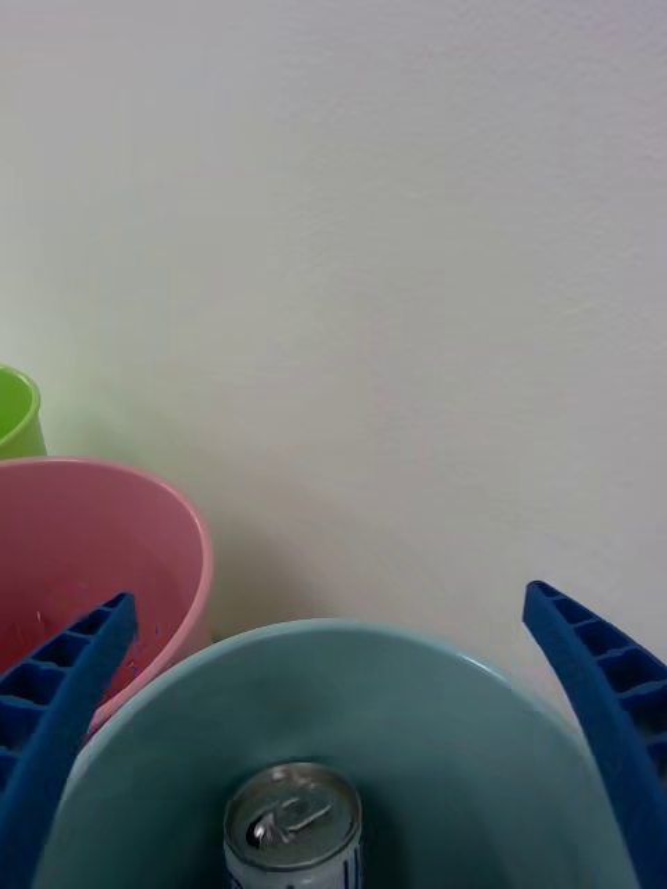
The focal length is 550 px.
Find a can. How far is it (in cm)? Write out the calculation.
Pixel: (292, 827)
Edge pixels: (224, 825), (361, 825)
Apparent size = 361 - 224 = 137 px
Actual size ≈ 5.0 cm
Distance from the camera = focal length · actual size / apparent size = 550 · 5.0 / 137 = 20.1 cm
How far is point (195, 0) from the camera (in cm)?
26.0
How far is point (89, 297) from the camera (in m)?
0.37
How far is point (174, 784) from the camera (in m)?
0.19
